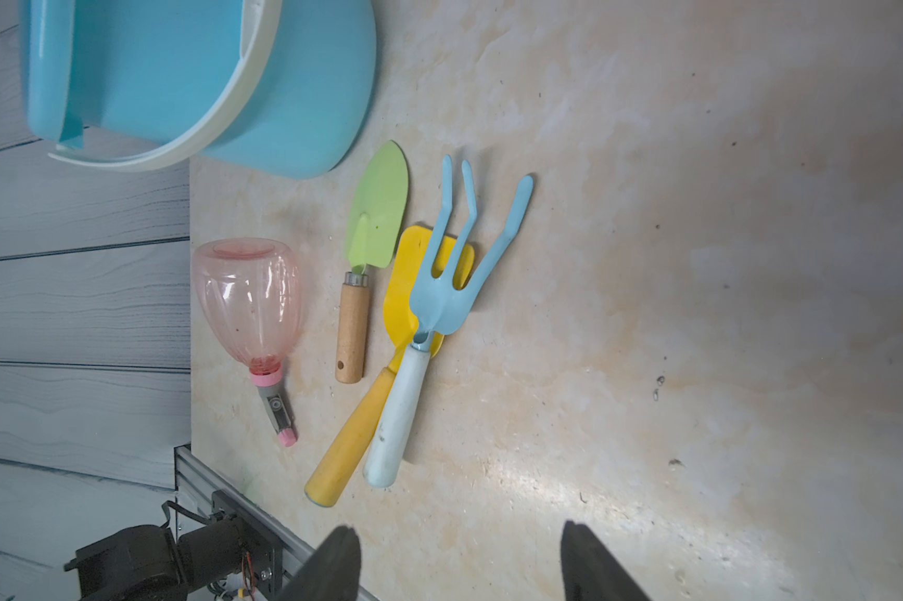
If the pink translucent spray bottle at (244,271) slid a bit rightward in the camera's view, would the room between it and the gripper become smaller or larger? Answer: smaller
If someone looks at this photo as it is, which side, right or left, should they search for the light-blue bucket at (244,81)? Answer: left
